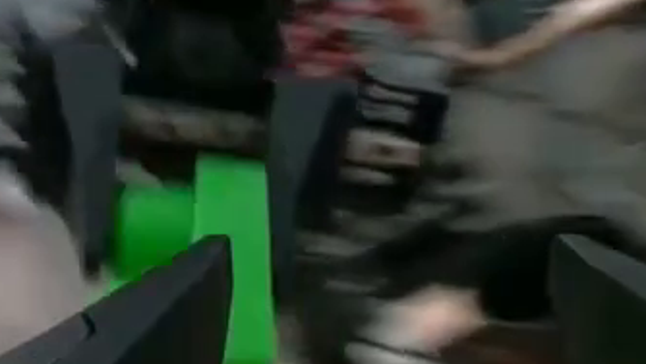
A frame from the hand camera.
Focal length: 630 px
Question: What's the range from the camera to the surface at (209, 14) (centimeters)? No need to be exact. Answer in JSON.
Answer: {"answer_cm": 22}

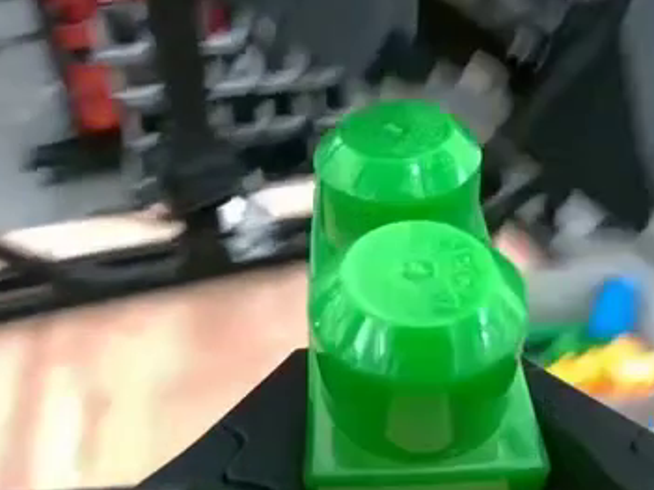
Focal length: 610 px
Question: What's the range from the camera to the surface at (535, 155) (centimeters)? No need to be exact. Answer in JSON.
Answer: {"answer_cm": 14}

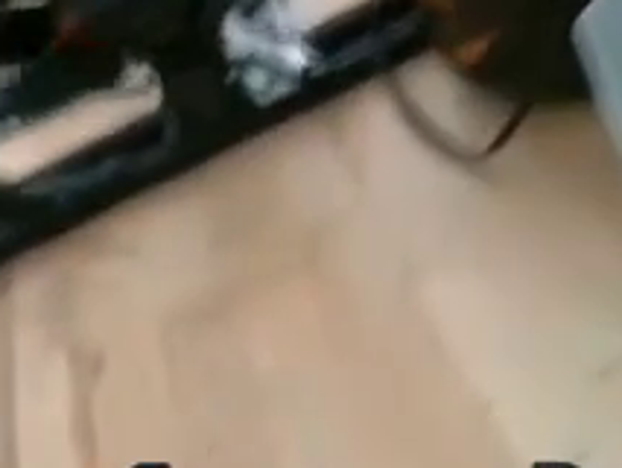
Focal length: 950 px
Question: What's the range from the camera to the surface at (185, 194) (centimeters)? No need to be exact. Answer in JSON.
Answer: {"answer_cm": 64}

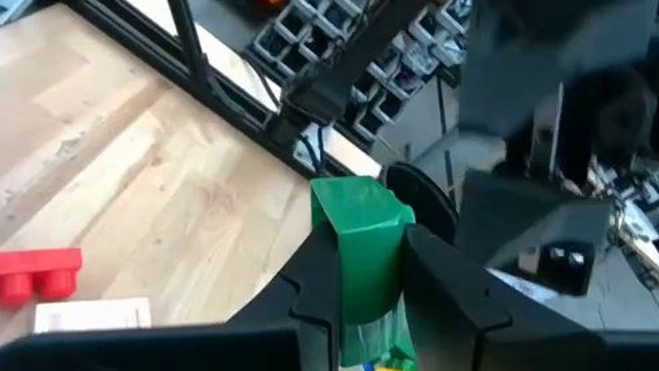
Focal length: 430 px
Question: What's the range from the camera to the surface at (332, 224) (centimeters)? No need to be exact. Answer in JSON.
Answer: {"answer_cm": 9}

